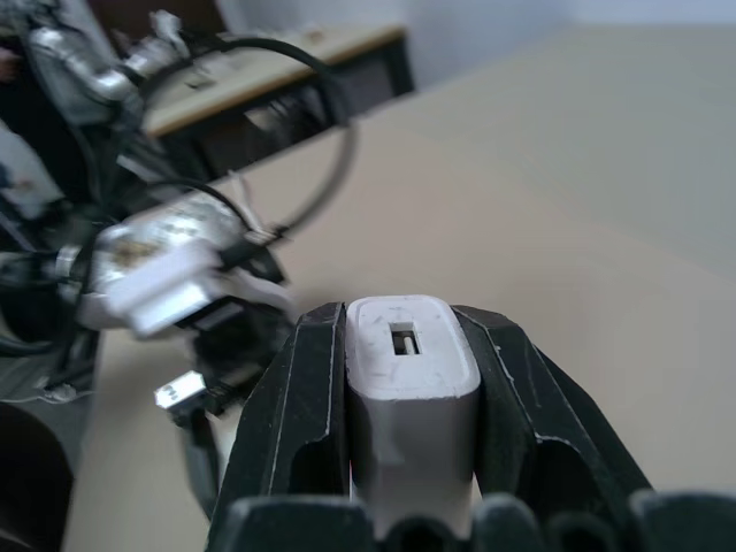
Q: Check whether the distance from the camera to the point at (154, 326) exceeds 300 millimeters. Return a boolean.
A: False
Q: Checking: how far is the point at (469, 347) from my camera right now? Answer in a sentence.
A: The point at (469, 347) appears at a camera distance of 81 millimeters.
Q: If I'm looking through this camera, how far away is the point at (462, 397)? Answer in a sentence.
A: The estimated depth of the point at (462, 397) from the camera is 70 millimeters.
